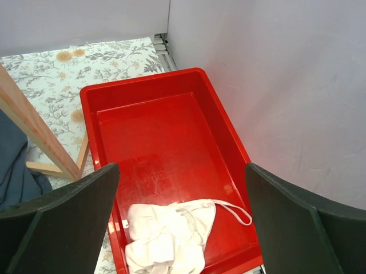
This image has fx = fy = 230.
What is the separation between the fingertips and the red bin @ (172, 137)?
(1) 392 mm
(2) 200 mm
1

